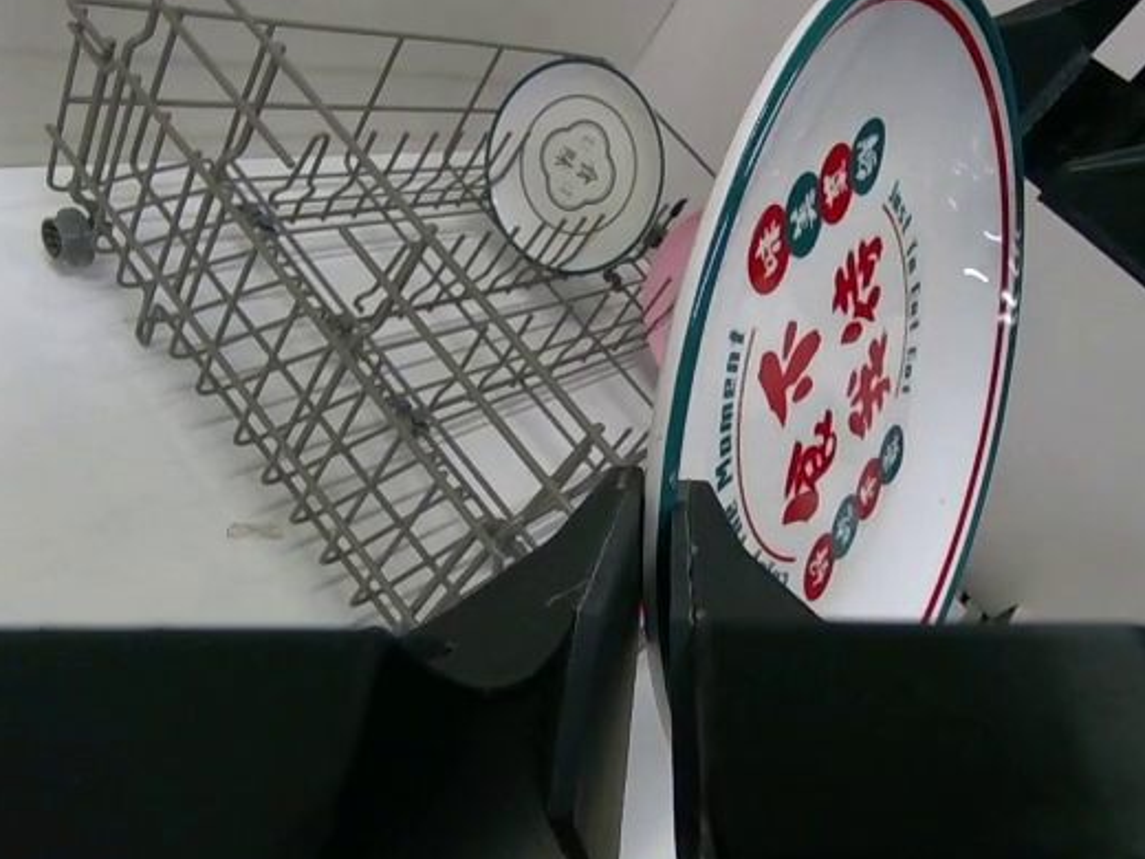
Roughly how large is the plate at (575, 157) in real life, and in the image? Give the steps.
Actual size ≈ 17.6 cm
Opposite edges: (574, 60), (574, 272)
Apparent size = 272 - 60 = 212 px
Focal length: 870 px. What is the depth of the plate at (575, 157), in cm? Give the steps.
Depth = focal length · actual size / apparent size = 870 · 17.6 / 212 = 72.2 cm
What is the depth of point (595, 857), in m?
0.081
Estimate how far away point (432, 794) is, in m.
0.043
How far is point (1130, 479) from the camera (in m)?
0.837
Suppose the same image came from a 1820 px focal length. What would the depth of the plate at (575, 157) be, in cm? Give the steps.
Depth = focal length · actual size / apparent size = 1820 · 17.6 / 212 = 151.1 cm
